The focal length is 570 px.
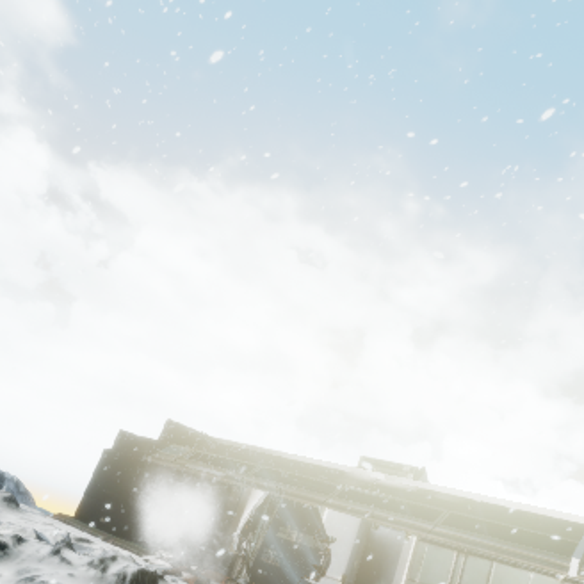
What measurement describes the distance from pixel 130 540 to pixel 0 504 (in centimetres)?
431

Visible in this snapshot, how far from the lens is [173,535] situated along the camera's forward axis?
18288mm

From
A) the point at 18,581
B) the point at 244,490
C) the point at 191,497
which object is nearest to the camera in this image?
the point at 18,581

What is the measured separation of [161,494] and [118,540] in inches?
75.3

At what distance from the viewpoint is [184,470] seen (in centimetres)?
1955

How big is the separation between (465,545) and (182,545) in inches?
373

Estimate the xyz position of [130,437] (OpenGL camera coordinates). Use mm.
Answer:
(-6289, -6184, -23773)

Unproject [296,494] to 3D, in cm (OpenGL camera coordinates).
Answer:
(18, -627, -1667)

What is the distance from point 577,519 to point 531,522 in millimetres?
1288

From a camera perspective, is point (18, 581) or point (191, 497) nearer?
point (18, 581)

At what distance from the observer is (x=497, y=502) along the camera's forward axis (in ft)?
49.6

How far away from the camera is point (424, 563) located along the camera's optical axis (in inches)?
492

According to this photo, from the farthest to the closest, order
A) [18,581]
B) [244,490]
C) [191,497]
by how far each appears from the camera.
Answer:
[191,497], [244,490], [18,581]

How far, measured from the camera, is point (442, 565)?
12210 millimetres

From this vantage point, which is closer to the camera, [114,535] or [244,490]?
[244,490]

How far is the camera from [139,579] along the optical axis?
43.3 ft

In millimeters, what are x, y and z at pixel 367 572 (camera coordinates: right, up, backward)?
(1924, -7272, -13477)

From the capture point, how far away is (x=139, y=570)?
43.8 feet

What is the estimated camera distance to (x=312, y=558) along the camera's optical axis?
2378cm

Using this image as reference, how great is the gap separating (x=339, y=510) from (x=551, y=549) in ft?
22.8

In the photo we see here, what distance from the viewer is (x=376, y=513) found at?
1465 cm

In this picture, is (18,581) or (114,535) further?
(114,535)

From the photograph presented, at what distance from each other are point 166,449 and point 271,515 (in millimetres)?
6858
